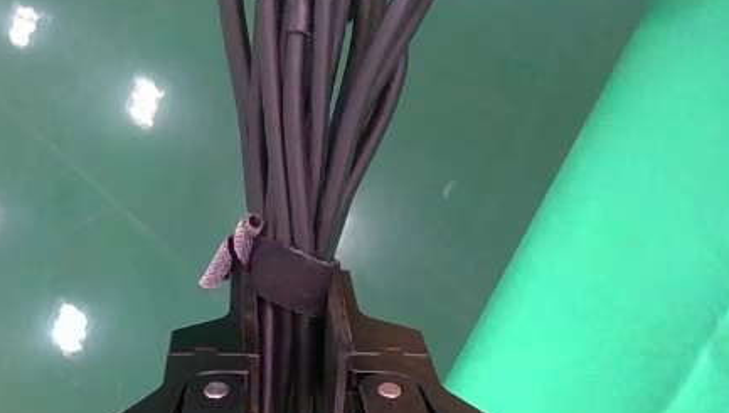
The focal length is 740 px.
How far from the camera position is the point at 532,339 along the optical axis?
0.46m

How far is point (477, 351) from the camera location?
0.48 m

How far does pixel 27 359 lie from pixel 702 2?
74.9 centimetres

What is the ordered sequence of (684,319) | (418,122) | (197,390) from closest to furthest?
(197,390) → (684,319) → (418,122)

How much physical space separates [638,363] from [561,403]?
0.166 feet

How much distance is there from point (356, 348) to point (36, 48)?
31.09 inches

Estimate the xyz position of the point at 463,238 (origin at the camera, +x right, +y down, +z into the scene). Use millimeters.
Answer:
(61, 22, 486)

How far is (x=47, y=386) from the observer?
0.79m

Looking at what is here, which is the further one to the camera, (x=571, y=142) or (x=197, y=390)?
(x=571, y=142)

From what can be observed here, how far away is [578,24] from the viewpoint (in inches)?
17.74

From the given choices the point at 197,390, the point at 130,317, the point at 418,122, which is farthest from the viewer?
the point at 130,317

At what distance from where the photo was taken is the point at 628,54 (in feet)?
1.43

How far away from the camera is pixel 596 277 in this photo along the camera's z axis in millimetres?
441

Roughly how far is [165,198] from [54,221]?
0.20 m

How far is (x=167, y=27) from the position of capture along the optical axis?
2.178 ft

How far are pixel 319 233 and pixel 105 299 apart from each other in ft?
2.06

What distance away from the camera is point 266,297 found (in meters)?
0.15

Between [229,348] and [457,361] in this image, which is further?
[457,361]

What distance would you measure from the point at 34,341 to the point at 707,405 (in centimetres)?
69.3

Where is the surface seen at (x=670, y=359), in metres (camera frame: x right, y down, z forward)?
(0.164, 0.084, 0.419)

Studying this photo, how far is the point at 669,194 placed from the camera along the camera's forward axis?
1.386 ft

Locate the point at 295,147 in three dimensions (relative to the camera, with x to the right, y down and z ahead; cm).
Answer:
(-1.4, -1.1, 14.6)

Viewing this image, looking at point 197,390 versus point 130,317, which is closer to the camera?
point 197,390
